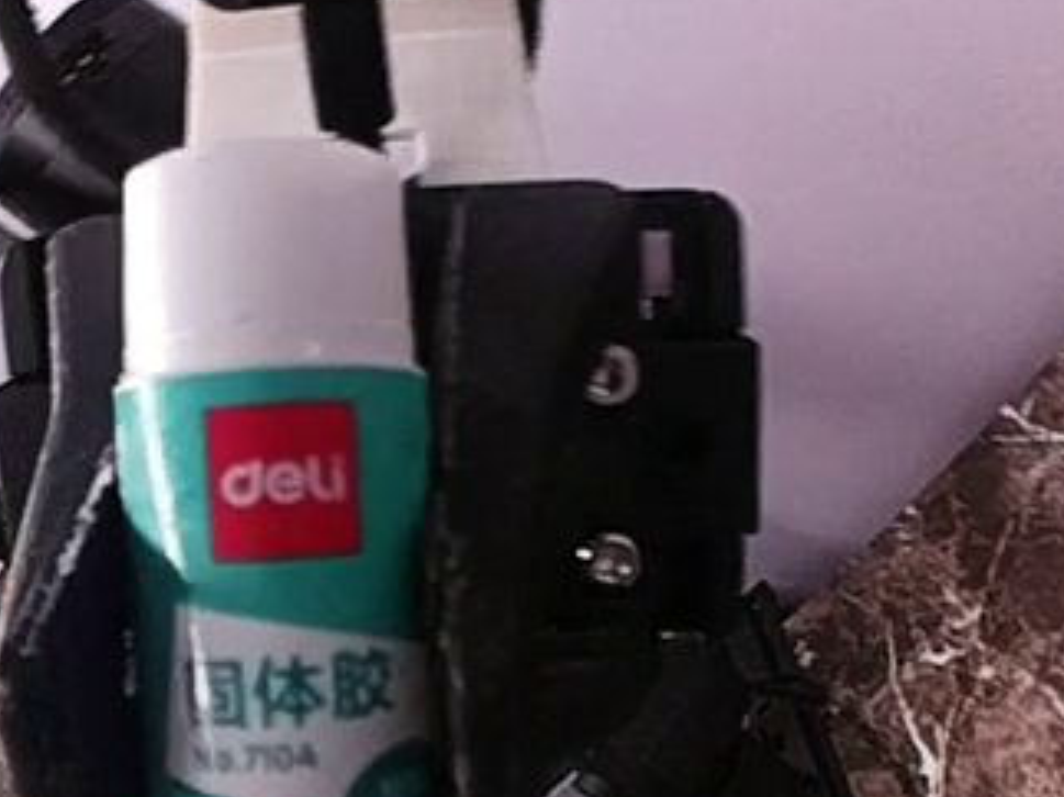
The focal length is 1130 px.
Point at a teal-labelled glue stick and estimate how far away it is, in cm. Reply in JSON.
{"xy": [275, 449], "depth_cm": 7.2}
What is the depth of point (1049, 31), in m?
0.557
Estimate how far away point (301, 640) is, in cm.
7.3
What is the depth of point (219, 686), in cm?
7.3
